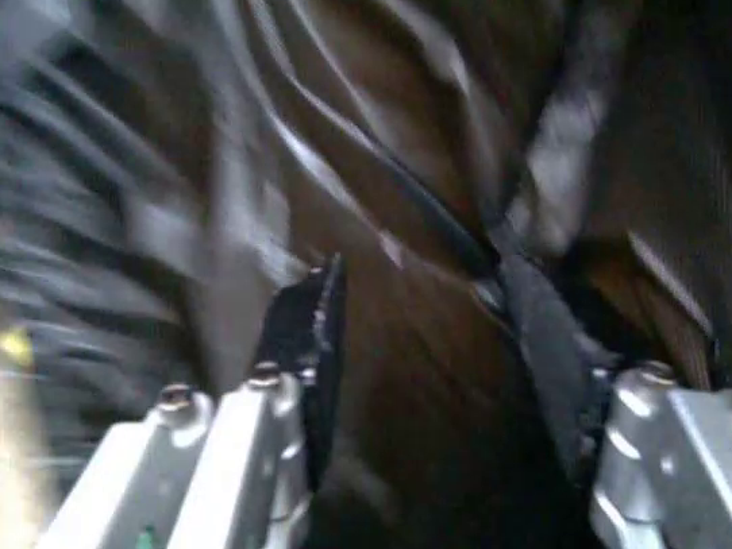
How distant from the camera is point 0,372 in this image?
1.687 feet

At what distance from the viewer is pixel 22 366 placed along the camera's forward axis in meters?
0.517

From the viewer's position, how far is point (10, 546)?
427 millimetres

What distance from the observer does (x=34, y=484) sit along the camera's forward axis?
45.5 cm
